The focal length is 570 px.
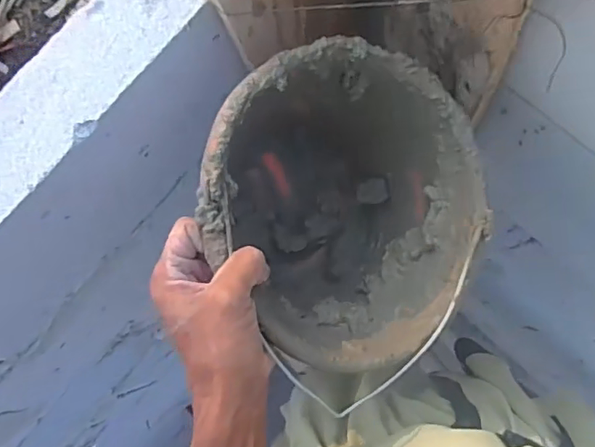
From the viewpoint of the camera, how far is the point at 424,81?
457mm

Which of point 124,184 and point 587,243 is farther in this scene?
point 587,243

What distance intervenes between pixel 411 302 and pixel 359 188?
132 millimetres

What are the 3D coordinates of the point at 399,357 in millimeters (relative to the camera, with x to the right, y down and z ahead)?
(80, 104, 440)

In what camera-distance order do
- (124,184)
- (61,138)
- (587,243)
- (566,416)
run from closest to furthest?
(61,138) → (124,184) → (566,416) → (587,243)

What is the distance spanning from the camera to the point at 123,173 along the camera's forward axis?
0.518 m

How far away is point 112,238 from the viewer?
23.49 inches

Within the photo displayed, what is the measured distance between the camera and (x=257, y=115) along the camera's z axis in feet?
1.729

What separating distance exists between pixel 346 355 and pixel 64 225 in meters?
0.266

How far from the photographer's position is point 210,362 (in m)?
0.366

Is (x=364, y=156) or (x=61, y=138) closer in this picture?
(x=61, y=138)

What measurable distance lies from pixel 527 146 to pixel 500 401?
30.6 centimetres

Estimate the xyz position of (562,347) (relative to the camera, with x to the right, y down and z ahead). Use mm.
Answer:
(777, 362, 1630)

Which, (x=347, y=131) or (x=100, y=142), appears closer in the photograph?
(x=100, y=142)

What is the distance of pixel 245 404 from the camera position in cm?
38.6

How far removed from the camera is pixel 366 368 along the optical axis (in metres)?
0.430

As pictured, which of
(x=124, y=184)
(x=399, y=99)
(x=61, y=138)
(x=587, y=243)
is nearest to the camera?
(x=61, y=138)

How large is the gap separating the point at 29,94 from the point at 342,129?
0.863 feet

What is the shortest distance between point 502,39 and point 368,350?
27.9cm

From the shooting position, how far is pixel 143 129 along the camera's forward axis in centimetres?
49.2

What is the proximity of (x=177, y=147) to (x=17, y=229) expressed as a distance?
0.172 m

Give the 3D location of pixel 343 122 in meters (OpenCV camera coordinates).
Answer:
(0.043, -0.094, 0.527)

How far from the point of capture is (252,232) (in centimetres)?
55.6
